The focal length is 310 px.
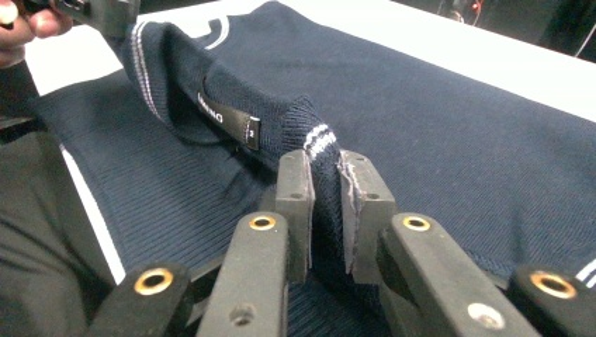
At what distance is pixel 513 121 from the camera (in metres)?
0.252

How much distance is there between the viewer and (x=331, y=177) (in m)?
0.111

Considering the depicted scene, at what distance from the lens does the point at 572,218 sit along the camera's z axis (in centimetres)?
18.5

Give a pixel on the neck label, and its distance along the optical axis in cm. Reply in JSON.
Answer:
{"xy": [228, 118], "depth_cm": 16.2}

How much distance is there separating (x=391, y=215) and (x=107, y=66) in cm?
36.5

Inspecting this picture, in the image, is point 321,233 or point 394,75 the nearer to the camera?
point 321,233

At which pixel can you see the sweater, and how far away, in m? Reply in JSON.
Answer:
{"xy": [437, 118], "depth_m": 0.262}

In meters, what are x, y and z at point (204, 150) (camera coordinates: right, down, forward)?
(-0.067, -0.012, 0.221)

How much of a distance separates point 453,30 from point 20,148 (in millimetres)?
551

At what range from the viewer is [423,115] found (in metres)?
0.265

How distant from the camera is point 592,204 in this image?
19.3 cm

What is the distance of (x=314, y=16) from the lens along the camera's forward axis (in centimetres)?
45.8

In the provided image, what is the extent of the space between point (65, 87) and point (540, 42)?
1747 millimetres

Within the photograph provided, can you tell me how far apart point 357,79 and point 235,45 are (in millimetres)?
152

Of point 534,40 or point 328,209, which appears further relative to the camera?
point 534,40

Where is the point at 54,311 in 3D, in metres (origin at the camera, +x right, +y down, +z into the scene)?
(-0.165, 0.097, 0.205)

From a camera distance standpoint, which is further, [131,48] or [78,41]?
[78,41]

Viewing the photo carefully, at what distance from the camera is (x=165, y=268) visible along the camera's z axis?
61 millimetres

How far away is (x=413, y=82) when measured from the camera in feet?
0.988
